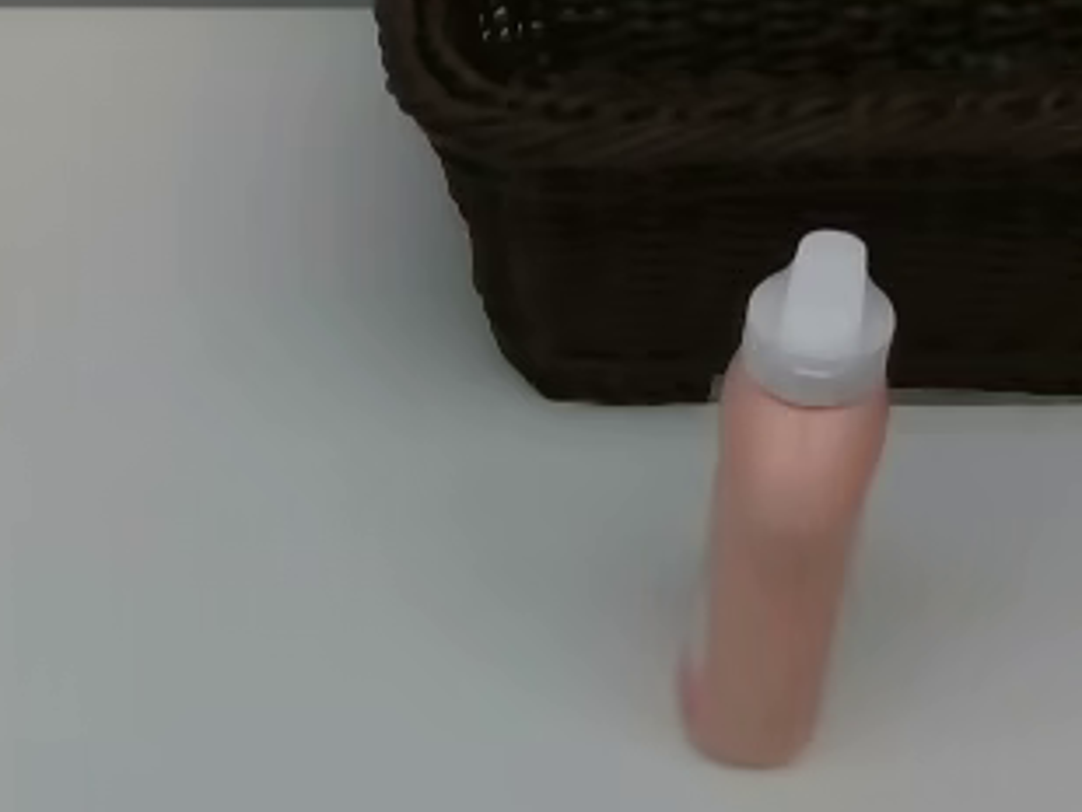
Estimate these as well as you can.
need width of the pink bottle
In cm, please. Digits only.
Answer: 2.8
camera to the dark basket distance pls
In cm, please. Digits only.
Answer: 45.9
